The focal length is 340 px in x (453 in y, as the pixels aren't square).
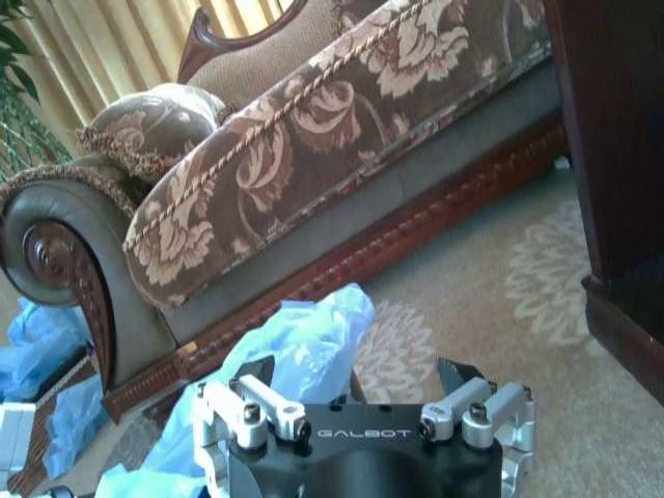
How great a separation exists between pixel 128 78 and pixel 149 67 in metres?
0.16

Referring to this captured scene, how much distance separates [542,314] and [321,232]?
0.48 m

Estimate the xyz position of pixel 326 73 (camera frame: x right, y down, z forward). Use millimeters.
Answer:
(-19, -277, 683)

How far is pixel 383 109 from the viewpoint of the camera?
2.213ft

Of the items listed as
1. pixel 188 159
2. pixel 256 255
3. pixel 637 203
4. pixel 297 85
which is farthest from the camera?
pixel 256 255

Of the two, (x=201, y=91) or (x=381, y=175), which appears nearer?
(x=381, y=175)

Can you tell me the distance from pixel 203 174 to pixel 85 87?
212.2 cm

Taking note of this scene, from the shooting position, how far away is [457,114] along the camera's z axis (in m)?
0.68

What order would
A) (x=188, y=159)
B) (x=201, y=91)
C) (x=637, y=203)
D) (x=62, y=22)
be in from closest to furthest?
(x=637, y=203) → (x=188, y=159) → (x=201, y=91) → (x=62, y=22)

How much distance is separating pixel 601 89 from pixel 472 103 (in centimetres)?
28.6

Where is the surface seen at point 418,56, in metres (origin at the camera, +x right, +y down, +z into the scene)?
(0.163, -0.291, 0.657)

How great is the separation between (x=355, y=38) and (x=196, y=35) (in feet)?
4.00

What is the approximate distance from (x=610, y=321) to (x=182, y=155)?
3.049 ft

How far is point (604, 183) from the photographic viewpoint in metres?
0.43

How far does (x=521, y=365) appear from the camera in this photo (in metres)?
0.54

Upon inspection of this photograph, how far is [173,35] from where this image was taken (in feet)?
7.08

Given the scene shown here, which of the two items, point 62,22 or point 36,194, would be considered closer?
point 36,194

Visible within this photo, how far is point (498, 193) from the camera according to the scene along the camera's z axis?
31.48 inches

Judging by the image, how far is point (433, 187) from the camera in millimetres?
809

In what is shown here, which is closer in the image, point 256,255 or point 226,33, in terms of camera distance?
point 256,255

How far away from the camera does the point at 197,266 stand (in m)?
0.76

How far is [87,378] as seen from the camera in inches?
51.72

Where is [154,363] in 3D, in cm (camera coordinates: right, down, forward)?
(-49.9, 22.4, 92.3)
